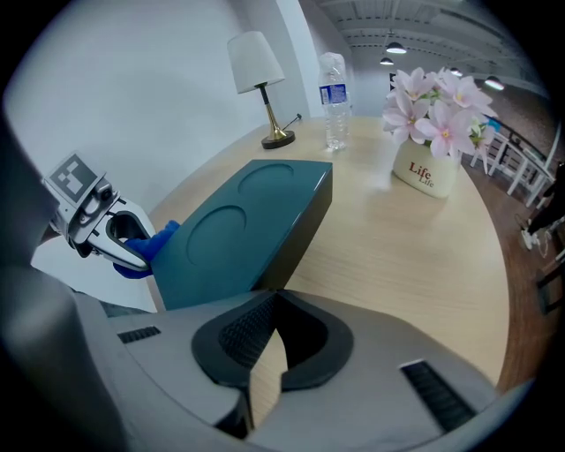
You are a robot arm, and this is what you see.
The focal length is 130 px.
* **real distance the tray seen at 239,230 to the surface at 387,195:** 9.2 in
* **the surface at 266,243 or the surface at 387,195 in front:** the surface at 266,243
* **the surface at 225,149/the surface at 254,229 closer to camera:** the surface at 254,229
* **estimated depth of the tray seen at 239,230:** 5.0 in
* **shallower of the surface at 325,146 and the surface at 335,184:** the surface at 335,184
